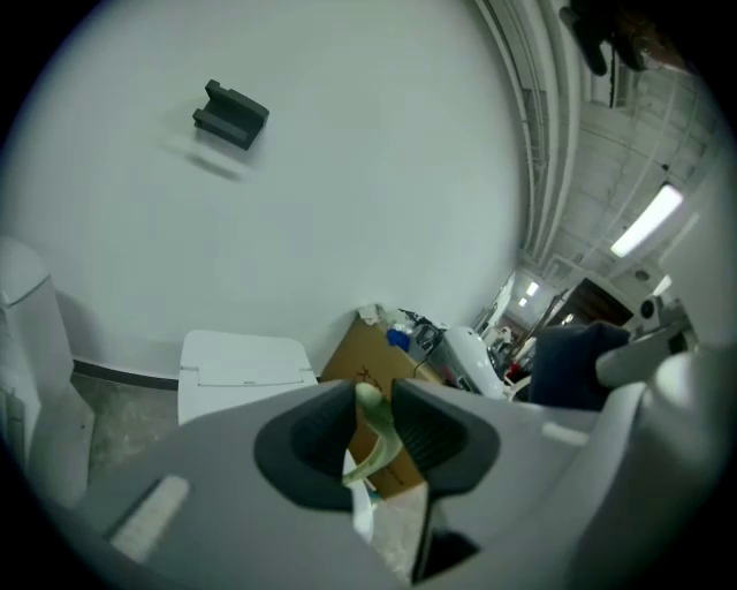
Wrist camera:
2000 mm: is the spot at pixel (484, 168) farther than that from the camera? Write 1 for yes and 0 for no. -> 0
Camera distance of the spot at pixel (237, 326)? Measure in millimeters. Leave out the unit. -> 576
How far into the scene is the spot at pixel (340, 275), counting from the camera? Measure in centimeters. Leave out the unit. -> 74.8
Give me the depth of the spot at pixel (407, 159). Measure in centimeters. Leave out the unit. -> 60.6
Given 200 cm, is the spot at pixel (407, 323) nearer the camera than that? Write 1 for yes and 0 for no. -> 1
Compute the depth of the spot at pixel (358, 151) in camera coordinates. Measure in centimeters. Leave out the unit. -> 49.5
